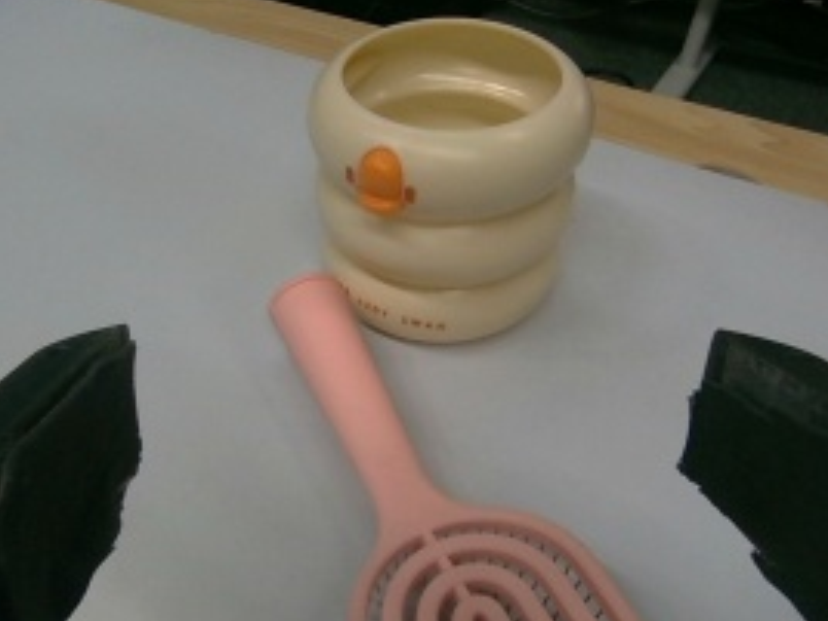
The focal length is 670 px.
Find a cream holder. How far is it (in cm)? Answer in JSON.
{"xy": [452, 174], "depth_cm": 22.0}
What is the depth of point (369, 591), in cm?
18.9
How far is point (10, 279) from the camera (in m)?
0.32
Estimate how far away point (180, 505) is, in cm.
24.0
